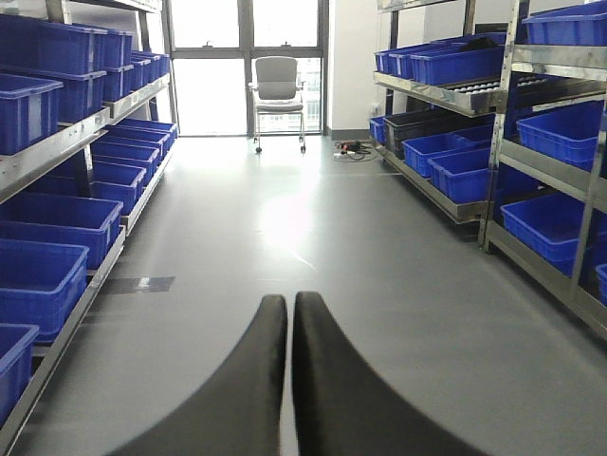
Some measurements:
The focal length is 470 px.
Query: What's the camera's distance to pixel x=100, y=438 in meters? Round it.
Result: Relative to the camera, pixel x=100, y=438 sits at a depth of 1.3 m.
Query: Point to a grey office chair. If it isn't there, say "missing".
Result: x=277, y=81
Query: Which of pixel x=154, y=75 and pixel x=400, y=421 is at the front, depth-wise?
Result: Between pixel x=400, y=421 and pixel x=154, y=75, the nearer to the camera turns out to be pixel x=400, y=421.
